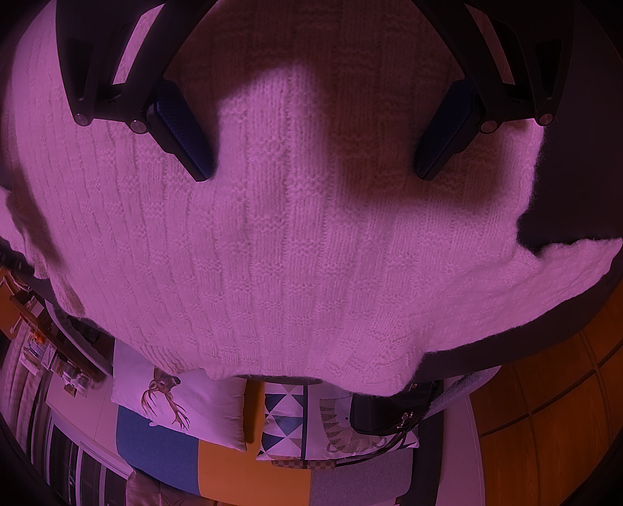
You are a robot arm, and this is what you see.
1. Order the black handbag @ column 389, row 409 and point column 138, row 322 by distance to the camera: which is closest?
point column 138, row 322
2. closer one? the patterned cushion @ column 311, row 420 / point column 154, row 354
point column 154, row 354
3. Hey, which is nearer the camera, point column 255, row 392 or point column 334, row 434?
point column 334, row 434
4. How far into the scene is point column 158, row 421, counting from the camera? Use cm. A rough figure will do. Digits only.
47
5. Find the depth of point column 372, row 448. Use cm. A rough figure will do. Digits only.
49
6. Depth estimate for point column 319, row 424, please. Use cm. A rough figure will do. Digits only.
51
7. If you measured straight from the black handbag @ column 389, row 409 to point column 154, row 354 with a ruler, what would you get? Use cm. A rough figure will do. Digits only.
54
